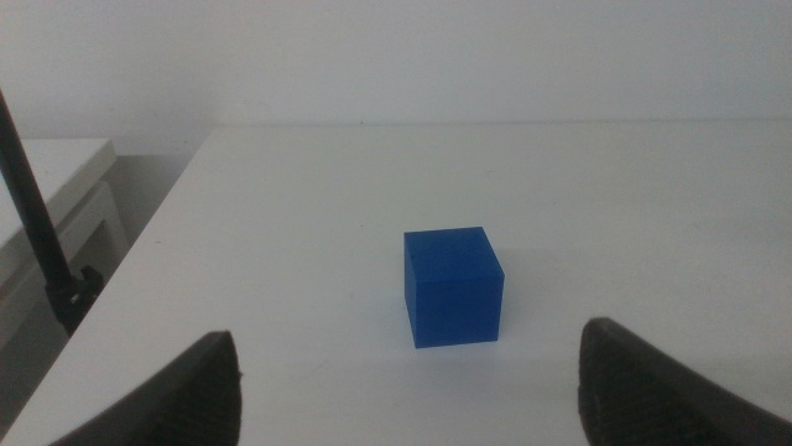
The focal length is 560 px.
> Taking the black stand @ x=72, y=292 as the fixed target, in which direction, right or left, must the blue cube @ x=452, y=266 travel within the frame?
left
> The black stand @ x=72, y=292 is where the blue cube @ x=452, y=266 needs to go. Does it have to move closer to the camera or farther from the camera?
farther
